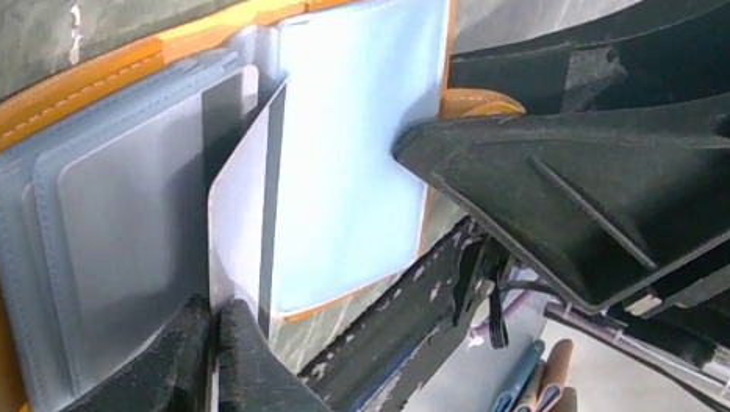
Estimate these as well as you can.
How far from the camera would you say the spot at pixel (504, 81) is? In m, please. Roughly is fine. Tell me briefly. The spot at pixel (504, 81) sits about 0.22 m away.
How far away from the viewer does the pale credit card seen at (244, 211) sit? In m, please. Roughly is fine. Tell me briefly. The depth is 0.16 m.
Which of the spot at pixel (260, 384) or the spot at pixel (300, 50) is the shorter distance from the camera? Tell me briefly. The spot at pixel (260, 384), it seems.
The spot at pixel (560, 328) or the spot at pixel (490, 119): which one is farther away from the camera? Tell me briefly. The spot at pixel (560, 328) is the farther one.
